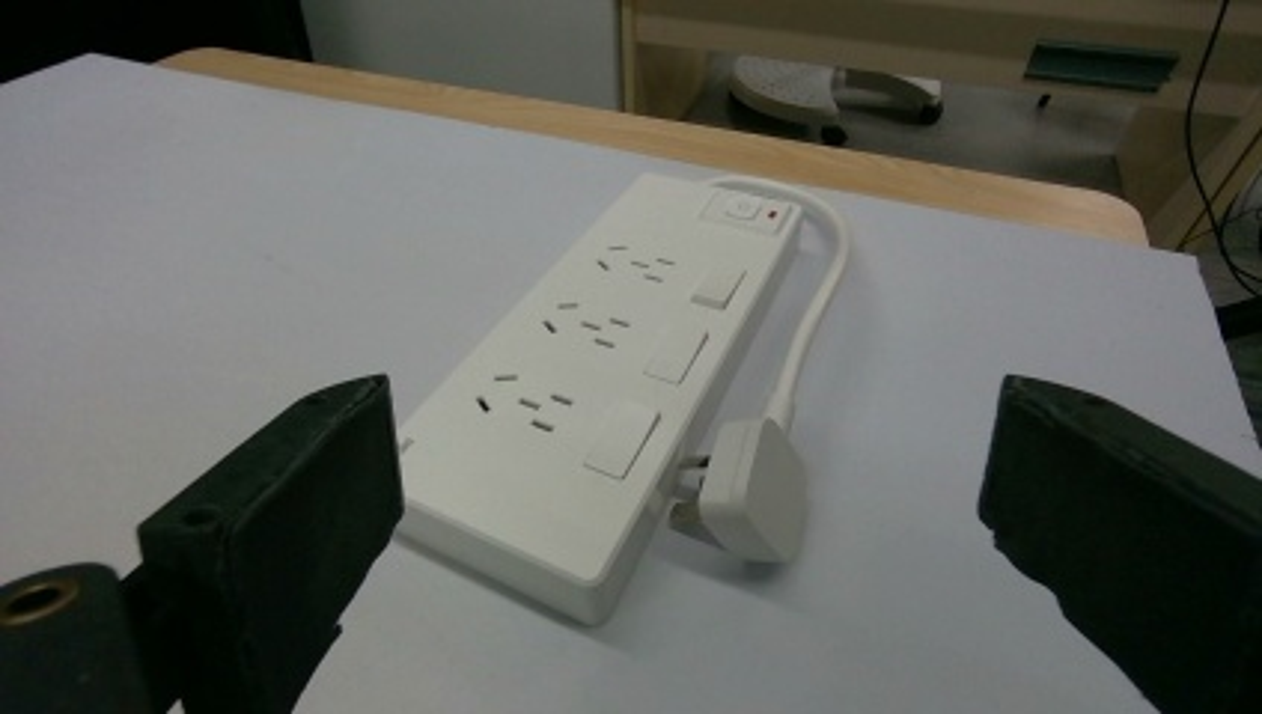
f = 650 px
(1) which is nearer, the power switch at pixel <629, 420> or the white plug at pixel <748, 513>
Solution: the white plug
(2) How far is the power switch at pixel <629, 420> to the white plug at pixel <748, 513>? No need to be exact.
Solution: 0.05m
